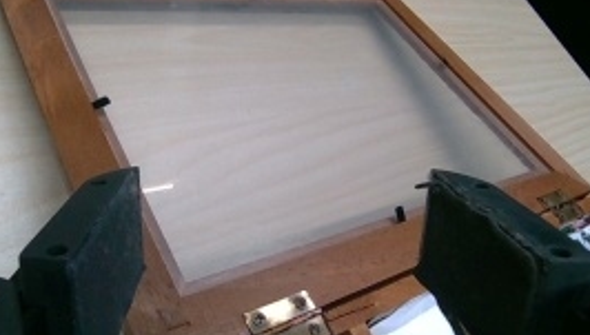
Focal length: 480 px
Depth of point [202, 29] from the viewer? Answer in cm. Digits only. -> 26.1
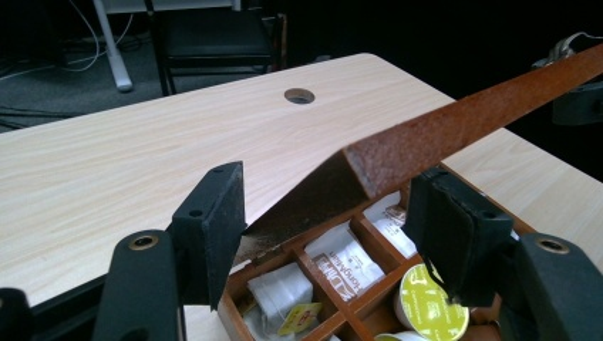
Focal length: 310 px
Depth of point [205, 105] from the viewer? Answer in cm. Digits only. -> 44.7
